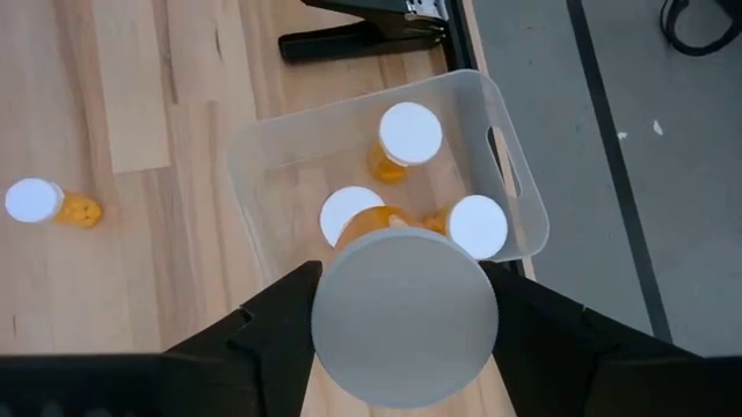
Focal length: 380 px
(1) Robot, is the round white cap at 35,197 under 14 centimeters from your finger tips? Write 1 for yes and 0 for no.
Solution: 0
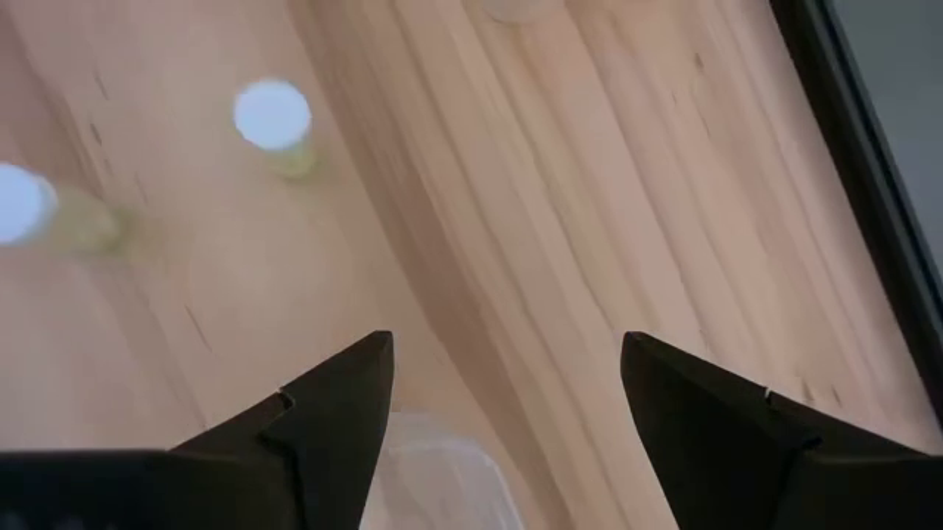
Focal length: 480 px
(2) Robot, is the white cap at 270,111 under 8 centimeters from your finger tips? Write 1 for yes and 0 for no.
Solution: 0
